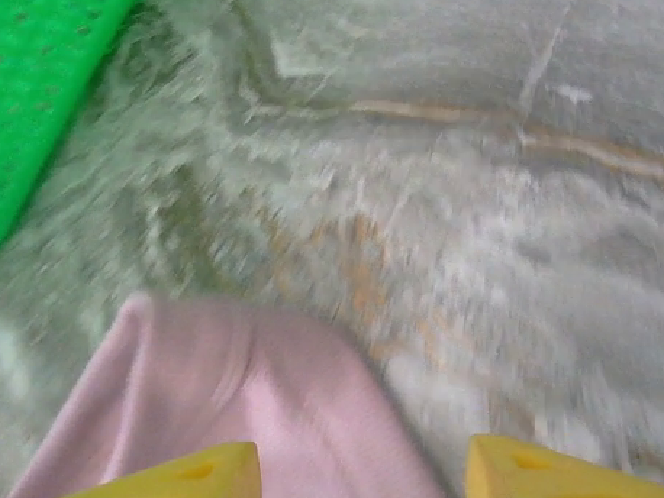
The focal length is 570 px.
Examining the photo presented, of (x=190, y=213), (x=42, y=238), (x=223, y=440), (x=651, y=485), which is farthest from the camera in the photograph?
(x=42, y=238)

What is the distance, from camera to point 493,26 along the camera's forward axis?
0.156m

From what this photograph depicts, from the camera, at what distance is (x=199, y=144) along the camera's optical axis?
19.0cm

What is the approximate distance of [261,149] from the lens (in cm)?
17.9

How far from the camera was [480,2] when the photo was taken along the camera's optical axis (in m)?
0.159

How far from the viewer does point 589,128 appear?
0.461 ft

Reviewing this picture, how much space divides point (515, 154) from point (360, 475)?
0.094m

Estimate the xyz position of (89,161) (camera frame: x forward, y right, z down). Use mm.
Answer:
(209, -88, -32)

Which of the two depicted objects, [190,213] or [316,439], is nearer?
[316,439]

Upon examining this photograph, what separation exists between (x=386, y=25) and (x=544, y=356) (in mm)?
106

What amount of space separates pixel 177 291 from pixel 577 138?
0.126 m

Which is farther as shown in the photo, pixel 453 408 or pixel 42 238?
pixel 42 238

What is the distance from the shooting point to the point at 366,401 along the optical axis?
0.494 ft

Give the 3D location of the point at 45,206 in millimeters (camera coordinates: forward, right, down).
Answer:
(213, -106, -16)

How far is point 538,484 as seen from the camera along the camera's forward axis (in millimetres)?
72

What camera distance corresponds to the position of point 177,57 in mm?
202

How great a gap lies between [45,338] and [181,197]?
7.1 cm

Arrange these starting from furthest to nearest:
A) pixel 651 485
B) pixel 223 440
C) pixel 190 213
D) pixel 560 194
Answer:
pixel 190 213
pixel 223 440
pixel 560 194
pixel 651 485

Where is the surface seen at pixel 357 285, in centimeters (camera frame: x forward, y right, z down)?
(15.8, 0.7, 1.0)

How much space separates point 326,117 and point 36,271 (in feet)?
0.398

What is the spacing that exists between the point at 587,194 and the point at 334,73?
0.083 meters

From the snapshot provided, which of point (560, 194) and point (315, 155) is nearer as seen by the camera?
point (560, 194)

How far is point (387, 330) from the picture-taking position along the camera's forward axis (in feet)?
0.498
